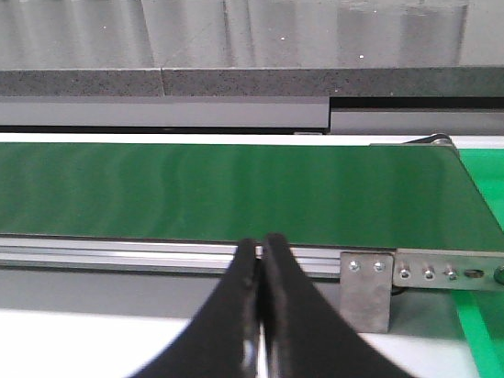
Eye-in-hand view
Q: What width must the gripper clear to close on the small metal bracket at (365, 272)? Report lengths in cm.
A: 3.2
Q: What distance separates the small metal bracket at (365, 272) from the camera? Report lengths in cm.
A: 29.3
